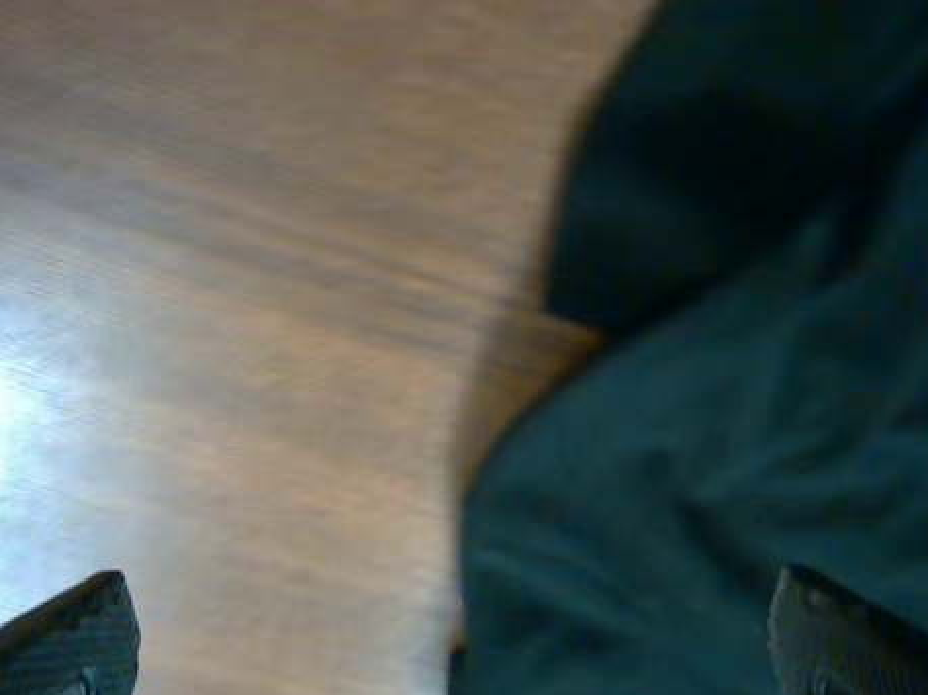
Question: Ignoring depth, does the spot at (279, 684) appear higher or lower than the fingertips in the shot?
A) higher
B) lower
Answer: B

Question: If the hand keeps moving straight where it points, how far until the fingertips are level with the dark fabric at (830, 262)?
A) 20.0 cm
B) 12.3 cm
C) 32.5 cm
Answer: B

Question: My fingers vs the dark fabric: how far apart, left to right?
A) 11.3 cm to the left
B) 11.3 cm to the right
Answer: B

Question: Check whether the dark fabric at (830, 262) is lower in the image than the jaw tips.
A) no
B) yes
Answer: A

